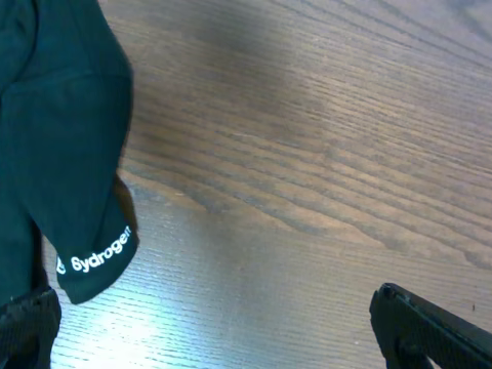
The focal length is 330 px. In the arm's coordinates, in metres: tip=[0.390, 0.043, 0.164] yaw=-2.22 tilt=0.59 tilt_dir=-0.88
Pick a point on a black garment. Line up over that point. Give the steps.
Black garment: at (10, 80)
Where the gripper would land: (181, 252)
Error right in the image ≈ -0.130 m
Error up in the image ≈ 0.125 m
Image right, in the arm's axes = (cos(yaw), sin(yaw)) = (cos(-2.22), sin(-2.22)) = (-0.605, -0.797)
Image up, in the arm's axes = (-sin(yaw), cos(yaw)) = (0.797, -0.605)
Move = error right · image right + error up · image up = -0.130 · (-0.605, -0.797) + 0.125 · (0.797, -0.605) = (0.178, 0.028) m
Goal = tip + move = (0.390, 0.043) + (0.178, 0.028) = (0.568, 0.071) m
Length of the move = √(0.178² + 0.028²) = 0.180 m
Already lined up (within 0.02 m)? 0.180 ≥ 0.02, so no
